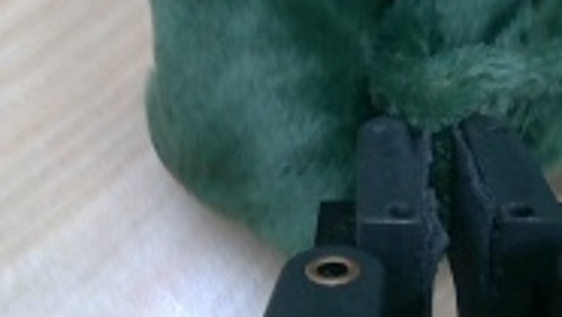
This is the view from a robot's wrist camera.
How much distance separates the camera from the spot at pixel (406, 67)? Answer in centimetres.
approximately 10.0 centimetres

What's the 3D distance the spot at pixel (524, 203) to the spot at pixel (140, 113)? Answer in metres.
approximately 0.105 metres

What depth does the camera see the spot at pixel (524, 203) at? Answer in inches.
approximately 2.9 inches

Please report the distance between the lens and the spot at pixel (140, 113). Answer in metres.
approximately 0.157 metres

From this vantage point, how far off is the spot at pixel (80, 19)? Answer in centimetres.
approximately 16.7 centimetres

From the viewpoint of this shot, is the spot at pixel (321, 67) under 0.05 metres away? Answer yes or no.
no

